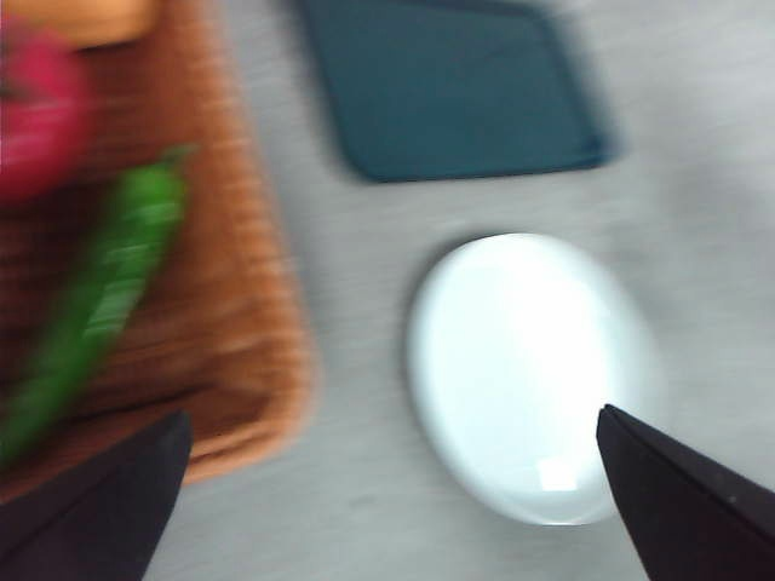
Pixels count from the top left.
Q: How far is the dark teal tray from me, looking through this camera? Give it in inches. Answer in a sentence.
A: The dark teal tray sits about 15.6 inches away.
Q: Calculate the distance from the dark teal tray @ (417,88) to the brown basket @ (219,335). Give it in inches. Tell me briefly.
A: Best guess: 9.3 inches.
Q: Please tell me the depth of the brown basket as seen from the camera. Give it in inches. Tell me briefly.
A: 10.2 inches, roughly.
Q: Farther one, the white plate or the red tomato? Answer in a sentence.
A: The farther one is the white plate.
